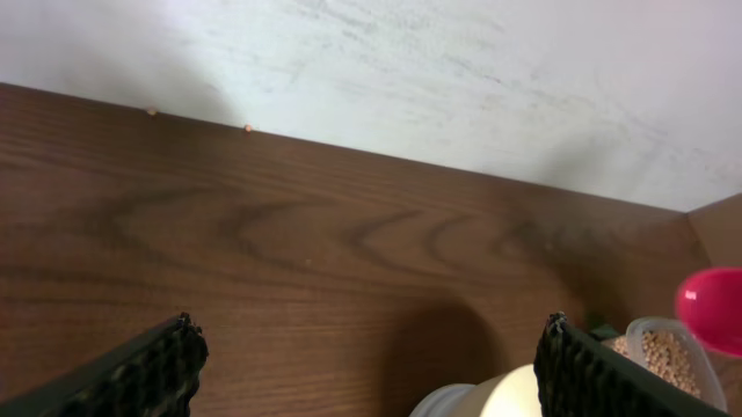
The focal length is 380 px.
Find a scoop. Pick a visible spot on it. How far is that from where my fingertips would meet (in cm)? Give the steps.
Where the fingertips would meet: at (369, 342), depth ≈ 9.5 cm
Scoop: at (710, 293), depth ≈ 28.9 cm
Ahead = object depth − fingertip depth = 28.9 − 9.5 = 19.4 cm
Right of the fingertips ≈ 26.2 cm
Down from the fingertips ≈ 3.2 cm
Total distance = √(ahead² + right² + down²) = √(19.4² + 26.2² + 3.2²) = 32.8 cm
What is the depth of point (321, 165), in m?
0.374
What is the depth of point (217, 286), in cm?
27.8
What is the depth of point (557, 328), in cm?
9.5
